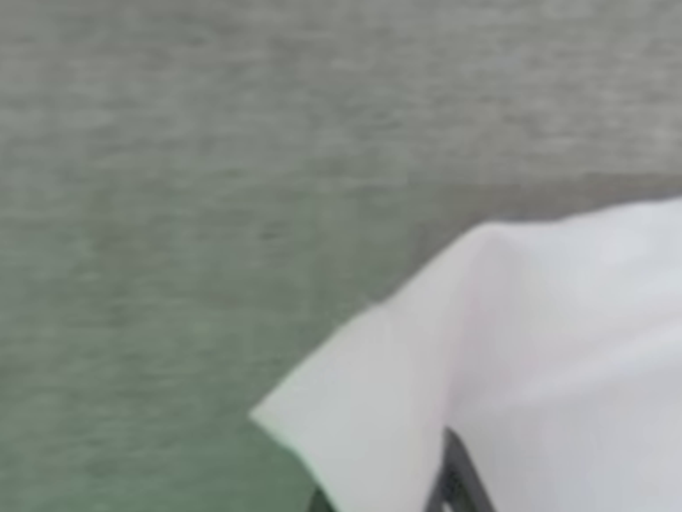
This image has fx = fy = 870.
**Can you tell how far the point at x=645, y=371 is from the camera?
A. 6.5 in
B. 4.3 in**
B.

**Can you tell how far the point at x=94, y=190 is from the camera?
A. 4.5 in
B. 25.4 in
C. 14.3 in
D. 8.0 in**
A.

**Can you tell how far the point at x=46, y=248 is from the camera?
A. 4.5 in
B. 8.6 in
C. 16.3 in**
A.

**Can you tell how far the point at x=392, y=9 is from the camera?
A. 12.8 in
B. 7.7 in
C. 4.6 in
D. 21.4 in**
C.

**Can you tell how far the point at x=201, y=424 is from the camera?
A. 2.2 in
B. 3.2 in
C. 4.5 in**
C.

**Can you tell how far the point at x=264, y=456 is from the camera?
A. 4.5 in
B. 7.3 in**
A.

